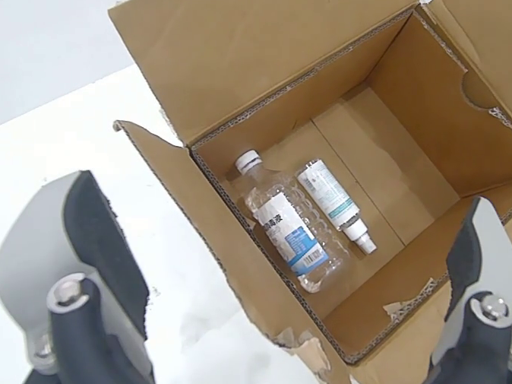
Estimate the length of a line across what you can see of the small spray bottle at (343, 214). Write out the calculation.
Actual size ≈ 13.9 cm
Edges: (305, 165), (373, 251)
Apparent size = √((373 - 305)² + (251 - 165)²) = 110 px
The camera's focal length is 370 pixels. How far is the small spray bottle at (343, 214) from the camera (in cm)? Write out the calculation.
Depth = focal length · actual size / apparent size = 370 · 13.9 / 110 = 46.8 cm
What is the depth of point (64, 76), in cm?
106.8
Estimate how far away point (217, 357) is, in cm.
42.4
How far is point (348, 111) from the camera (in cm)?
52.9
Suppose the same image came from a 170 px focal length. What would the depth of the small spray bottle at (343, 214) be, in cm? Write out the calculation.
Depth = focal length · actual size / apparent size = 170 · 13.9 / 110 = 21.5 cm
